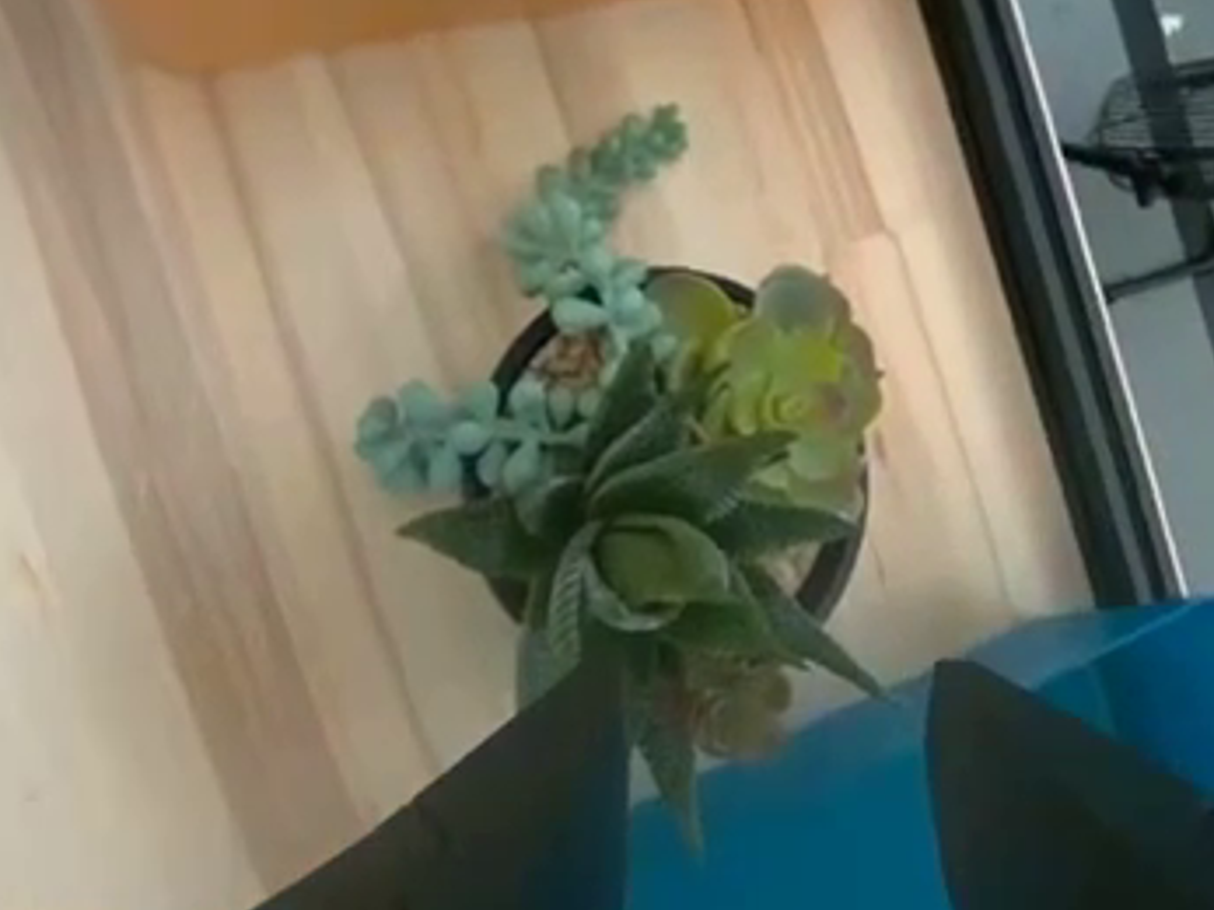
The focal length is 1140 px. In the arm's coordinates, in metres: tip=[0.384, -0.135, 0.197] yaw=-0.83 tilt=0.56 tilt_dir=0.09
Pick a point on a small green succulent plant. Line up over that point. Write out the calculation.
Small green succulent plant: pixel (778, 362)
Where the gripper would land: (446, 642)
Gap right in the picture: about 0.059 m
Gap up in the picture: about 0.064 m
Picture right, in the arm's axes = (cos(yaw), sin(yaw)) = (cos(-0.83), sin(-0.83)) = (0.675, -0.738)
Picture up, in the arm's axes = (-sin(yaw), cos(yaw)) = (0.738, 0.675)
Move = gap right * picture right + gap up * picture up = 0.059 * (0.675, -0.738) + 0.064 * (0.738, 0.675) = (0.087, 0.000) m
Goal = tip + move = (0.384, -0.135) + (0.087, 0.000) = (0.471, -0.135) m
Length of the move = sqrt(0.087^2 + 0.000^2) = 0.087 m
Already lined up (within 0.02 m)? 0.087 >= 0.02, so no
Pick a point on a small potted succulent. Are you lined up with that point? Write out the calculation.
Small potted succulent: pixel (645, 456)
Where the gripper would land: (446, 642)
Gap right in the picture: about 0.022 m
Gap up in the picture: about 0.039 m
Picture right, in the arm's axes = (cos(yaw), sin(yaw)) = (cos(-0.83), sin(-0.83)) = (0.675, -0.738)
Picture up, in the arm's axes = (-sin(yaw), cos(yaw)) = (0.738, 0.675)
Move = gap right * picture right + gap up * picture up = 0.022 * (0.675, -0.738) + 0.039 * (0.738, 0.675) = (0.044, 0.010) m
Goal = tip + move = (0.384, -0.135) + (0.044, 0.010) = (0.428, -0.125) m
Length of the move = sqrt(0.044^2 + 0.010^2) = 0.045 m
Lined up (within 0.02 m)? 0.045 >= 0.02, so no
